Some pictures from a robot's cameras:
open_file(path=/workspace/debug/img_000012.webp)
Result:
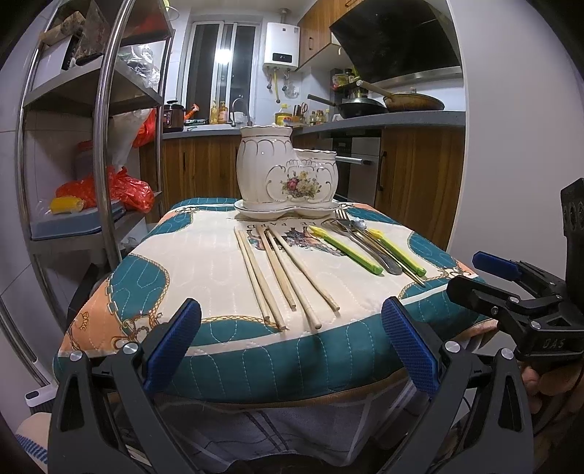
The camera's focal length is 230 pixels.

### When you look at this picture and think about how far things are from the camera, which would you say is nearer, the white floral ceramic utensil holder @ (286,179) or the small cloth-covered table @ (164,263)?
The small cloth-covered table.

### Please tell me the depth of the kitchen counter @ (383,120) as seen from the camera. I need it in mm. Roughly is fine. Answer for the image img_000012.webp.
670 millimetres.

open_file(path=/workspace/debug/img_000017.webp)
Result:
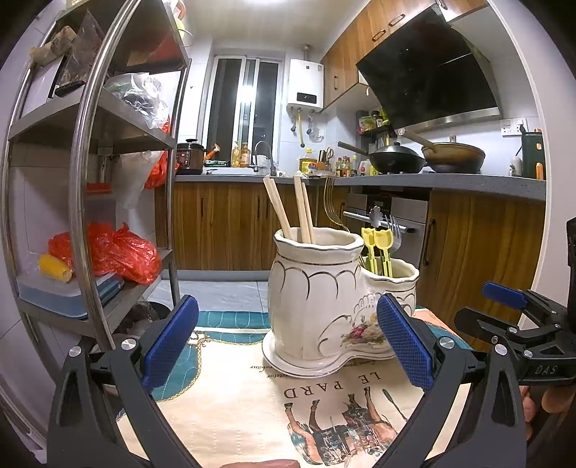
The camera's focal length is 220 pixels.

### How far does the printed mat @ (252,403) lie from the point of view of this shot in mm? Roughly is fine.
166 millimetres.

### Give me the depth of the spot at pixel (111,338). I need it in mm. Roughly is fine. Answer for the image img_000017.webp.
299 millimetres.

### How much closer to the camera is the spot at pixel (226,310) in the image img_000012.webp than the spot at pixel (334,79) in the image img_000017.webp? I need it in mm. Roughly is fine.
1435 millimetres.

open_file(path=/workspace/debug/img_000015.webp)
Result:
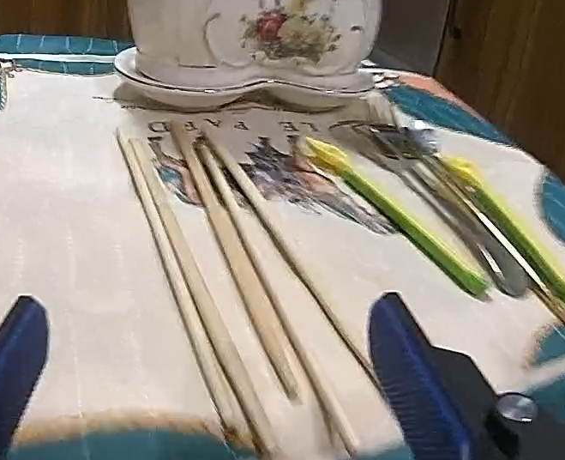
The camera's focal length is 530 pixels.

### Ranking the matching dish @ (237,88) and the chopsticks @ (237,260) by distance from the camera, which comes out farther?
The matching dish.

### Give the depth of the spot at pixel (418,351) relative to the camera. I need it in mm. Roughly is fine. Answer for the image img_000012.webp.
70 millimetres.

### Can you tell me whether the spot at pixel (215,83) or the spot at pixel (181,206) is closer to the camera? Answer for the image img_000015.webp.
The spot at pixel (181,206).

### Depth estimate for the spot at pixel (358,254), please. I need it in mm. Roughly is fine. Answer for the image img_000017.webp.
187 millimetres.

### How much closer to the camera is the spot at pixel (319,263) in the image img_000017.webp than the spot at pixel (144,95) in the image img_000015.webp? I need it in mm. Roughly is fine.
139 millimetres.

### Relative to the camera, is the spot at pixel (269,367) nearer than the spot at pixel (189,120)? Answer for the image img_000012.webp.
Yes.

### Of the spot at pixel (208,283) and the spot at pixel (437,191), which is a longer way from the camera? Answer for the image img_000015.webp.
The spot at pixel (437,191).

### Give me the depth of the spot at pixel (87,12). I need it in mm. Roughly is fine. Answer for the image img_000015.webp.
1506 millimetres.

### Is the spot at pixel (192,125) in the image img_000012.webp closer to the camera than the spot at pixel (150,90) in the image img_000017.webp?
No.

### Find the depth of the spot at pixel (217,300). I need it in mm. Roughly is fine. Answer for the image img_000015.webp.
188 millimetres.

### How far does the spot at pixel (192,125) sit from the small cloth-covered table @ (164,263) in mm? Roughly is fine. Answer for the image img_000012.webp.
2199 millimetres.

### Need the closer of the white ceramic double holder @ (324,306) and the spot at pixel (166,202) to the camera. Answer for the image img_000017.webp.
The white ceramic double holder @ (324,306).

